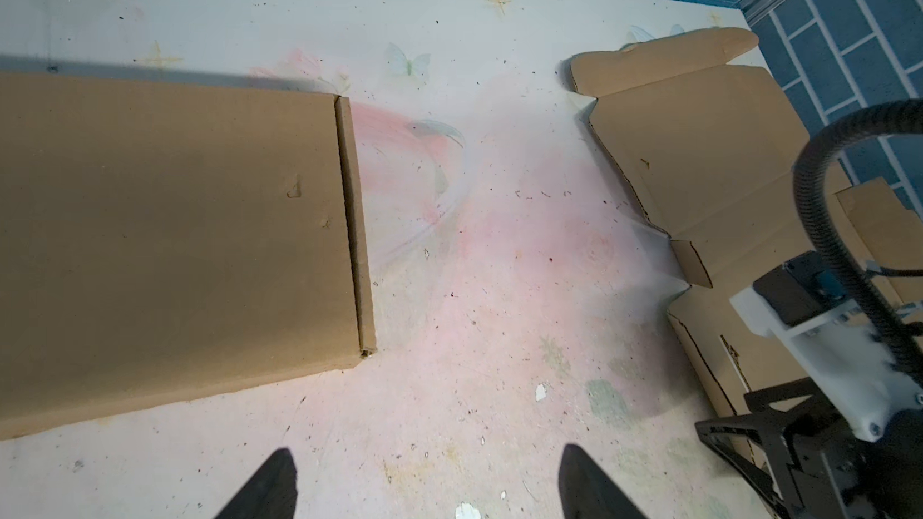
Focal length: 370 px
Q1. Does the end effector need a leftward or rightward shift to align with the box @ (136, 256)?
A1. Left.

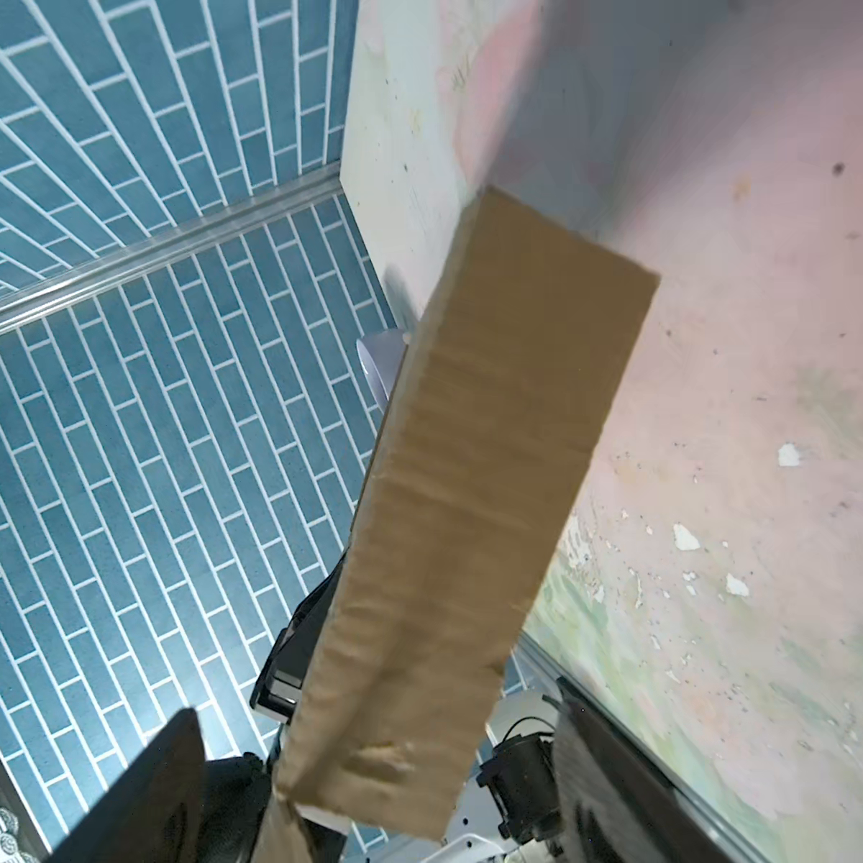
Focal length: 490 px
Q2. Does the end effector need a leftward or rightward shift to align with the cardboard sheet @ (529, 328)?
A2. Right.

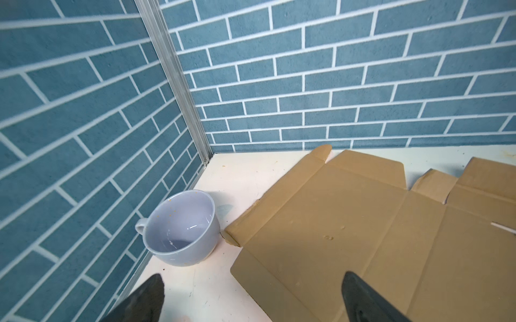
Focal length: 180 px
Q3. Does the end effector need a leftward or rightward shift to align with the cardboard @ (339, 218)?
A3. Right.

